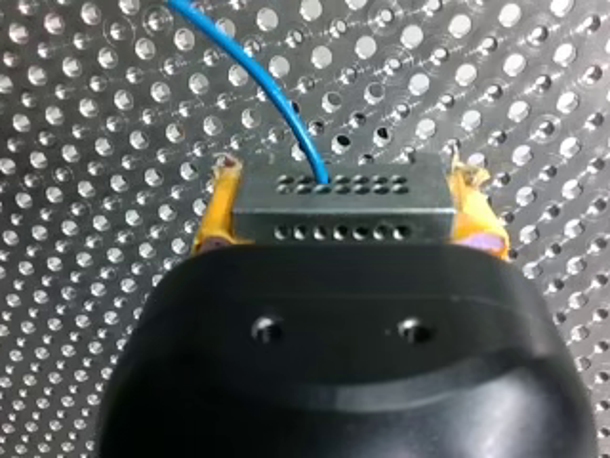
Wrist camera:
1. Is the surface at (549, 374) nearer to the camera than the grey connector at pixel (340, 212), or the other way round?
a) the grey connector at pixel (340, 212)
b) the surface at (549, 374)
b
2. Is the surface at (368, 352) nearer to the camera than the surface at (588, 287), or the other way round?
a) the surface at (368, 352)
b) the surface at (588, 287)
a
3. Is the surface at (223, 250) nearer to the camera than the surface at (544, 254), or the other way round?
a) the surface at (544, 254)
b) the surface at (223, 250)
b
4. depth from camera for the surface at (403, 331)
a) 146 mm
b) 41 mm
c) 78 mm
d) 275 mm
c
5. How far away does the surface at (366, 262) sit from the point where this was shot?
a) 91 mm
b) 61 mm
a
